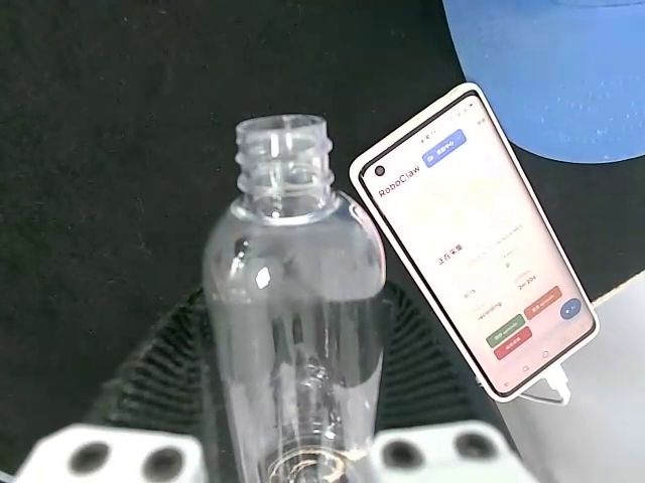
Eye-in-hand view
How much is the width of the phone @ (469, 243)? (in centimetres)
7.5 centimetres

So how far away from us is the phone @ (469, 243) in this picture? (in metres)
0.232 metres

